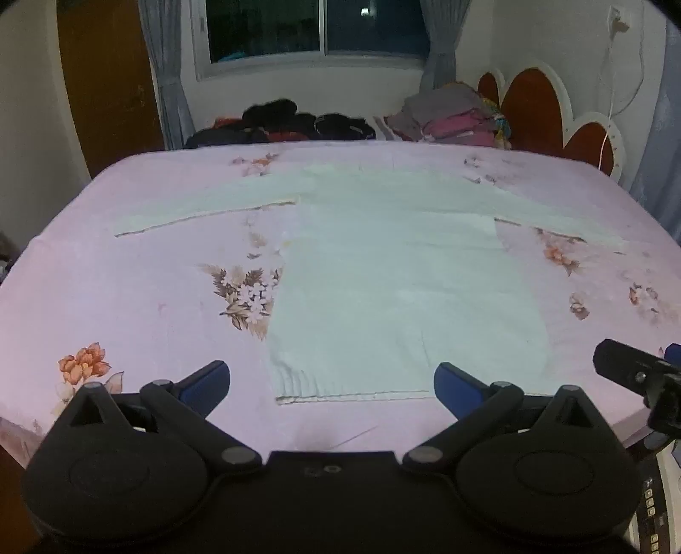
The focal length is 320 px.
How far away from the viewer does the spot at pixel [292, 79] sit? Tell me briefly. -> The spot at pixel [292, 79] is at a depth of 186.1cm.
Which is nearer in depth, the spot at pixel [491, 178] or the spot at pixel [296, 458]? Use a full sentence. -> Measured from the camera, the closer of the spot at pixel [491, 178] and the spot at pixel [296, 458] is the spot at pixel [296, 458].
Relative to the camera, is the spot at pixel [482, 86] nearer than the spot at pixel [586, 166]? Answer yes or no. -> No.
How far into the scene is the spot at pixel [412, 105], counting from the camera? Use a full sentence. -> The camera is separated from the spot at pixel [412, 105] by 182.7cm.
